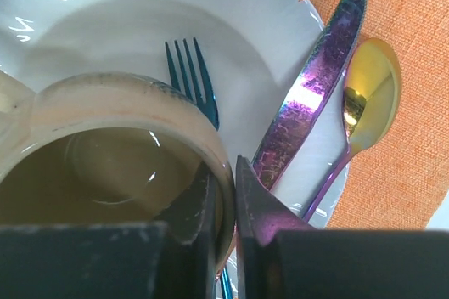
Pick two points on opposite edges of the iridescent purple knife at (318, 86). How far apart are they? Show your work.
Real size ≈ 1.7 cm
Edge pixels: (299, 76), (331, 94)
Apparent size = √((331 − 299)² + (94 − 76)²) = 37 px
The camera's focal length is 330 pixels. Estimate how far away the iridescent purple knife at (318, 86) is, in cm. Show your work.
Distance from the camera = focal length × real size / apparent size = 330 × 1.7 / 37 = 15.2 cm
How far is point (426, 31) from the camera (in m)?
0.184
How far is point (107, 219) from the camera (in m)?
0.157
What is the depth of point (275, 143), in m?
0.160
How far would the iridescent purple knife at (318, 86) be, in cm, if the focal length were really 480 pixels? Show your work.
Distance from the camera = focal length × real size / apparent size = 480 × 1.7 / 37 = 22.1 cm
